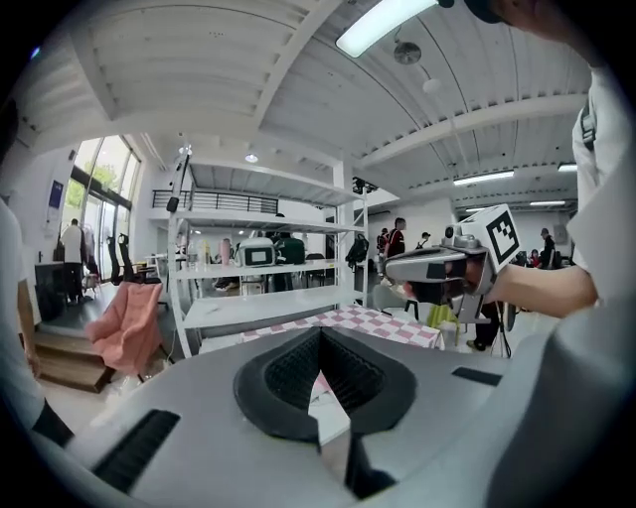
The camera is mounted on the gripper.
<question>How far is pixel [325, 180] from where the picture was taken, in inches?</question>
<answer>The depth is 223.3in.</answer>
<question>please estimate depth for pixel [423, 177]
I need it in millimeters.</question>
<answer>I'd say 2973mm.</answer>
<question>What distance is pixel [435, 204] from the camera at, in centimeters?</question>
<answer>Somewhere near 396.5cm.</answer>
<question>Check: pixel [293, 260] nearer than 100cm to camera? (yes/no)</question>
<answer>No</answer>
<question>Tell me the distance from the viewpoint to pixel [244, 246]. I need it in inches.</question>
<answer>Its depth is about 45.4in.</answer>
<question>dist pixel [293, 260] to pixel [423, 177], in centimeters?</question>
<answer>approx 372.0cm</answer>
